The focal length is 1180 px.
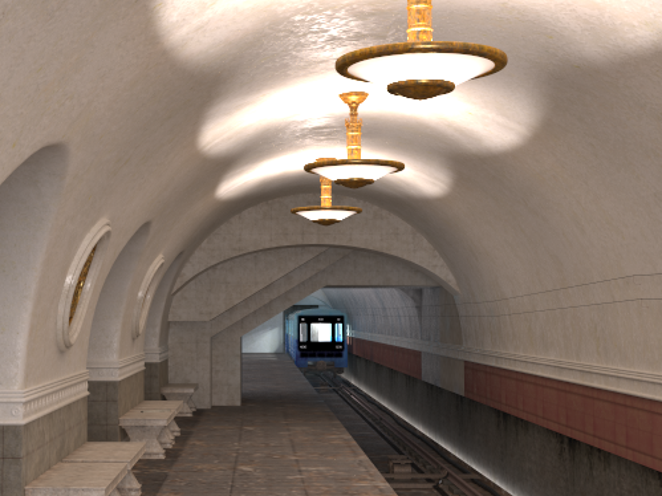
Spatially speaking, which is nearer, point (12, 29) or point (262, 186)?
point (12, 29)

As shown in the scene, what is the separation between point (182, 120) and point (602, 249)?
4.84 meters

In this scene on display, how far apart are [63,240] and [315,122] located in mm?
5095

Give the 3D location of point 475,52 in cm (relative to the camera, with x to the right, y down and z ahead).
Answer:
(80, -109, 664)

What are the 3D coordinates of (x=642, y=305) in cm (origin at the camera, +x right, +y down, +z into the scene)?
(302, 56, 1179)

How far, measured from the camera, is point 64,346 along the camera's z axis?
10.0 m

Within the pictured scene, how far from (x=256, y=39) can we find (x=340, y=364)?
4044cm

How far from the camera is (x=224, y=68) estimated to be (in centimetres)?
907

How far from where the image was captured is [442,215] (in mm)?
18414

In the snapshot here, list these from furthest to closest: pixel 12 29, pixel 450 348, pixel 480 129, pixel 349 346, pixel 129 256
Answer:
1. pixel 349 346
2. pixel 450 348
3. pixel 129 256
4. pixel 480 129
5. pixel 12 29

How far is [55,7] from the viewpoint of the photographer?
209 inches

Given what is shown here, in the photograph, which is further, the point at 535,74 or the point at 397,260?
the point at 397,260

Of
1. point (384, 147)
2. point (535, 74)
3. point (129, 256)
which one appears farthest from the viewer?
point (384, 147)

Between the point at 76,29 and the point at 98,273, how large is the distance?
5.89m

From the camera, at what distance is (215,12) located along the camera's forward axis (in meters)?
7.38

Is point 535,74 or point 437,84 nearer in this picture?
point 437,84

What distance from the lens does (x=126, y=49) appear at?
684cm

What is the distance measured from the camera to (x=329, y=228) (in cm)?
2139

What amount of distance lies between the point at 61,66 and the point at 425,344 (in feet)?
70.8

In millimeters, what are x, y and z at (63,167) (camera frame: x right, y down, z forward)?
(-1802, -541, 7792)

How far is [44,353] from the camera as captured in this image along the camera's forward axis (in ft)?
30.8

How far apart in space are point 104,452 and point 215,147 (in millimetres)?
3549

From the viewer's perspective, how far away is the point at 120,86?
744 cm
